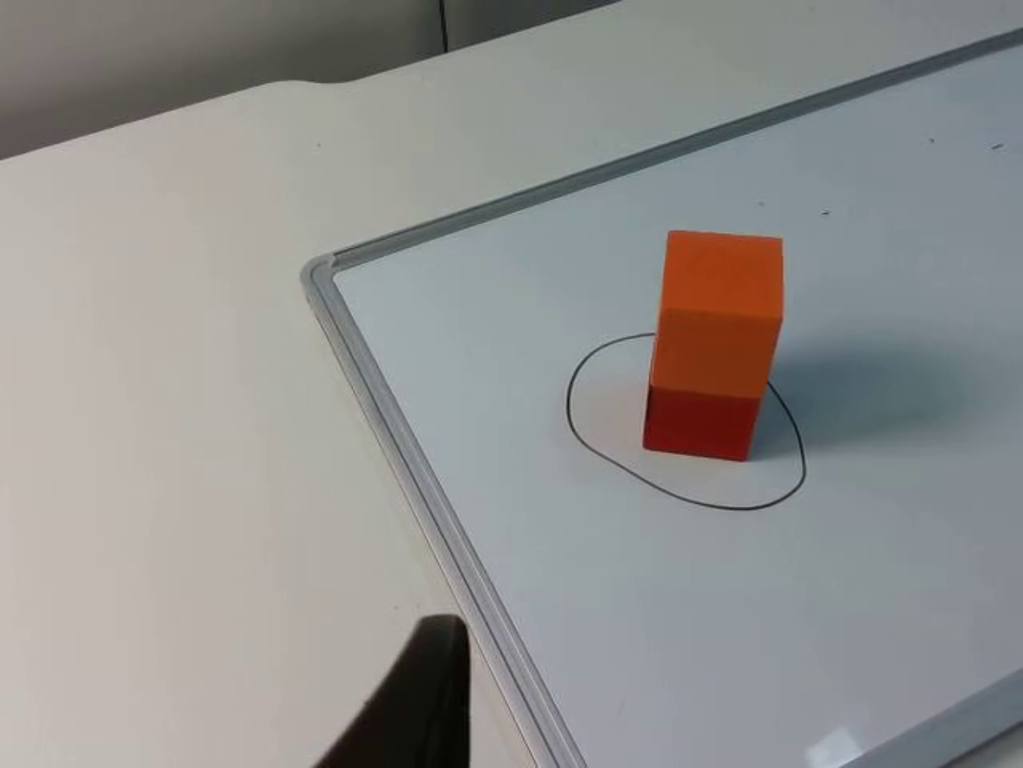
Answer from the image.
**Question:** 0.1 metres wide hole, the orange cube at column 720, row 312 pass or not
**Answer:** Yes

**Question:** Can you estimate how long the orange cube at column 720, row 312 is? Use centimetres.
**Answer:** It measures roughly 10.8 centimetres.

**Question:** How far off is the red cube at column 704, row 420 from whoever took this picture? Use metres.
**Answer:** It's about 0.451 metres away.

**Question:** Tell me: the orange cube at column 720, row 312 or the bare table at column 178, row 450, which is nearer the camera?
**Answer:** The orange cube, I think.

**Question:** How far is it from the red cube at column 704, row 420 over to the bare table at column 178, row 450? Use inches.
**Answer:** The distance is about 10.4 inches.

